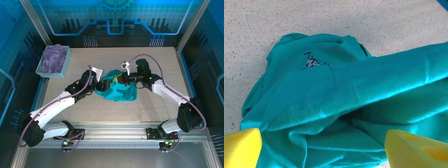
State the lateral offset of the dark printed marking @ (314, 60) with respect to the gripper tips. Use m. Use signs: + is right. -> -0.017
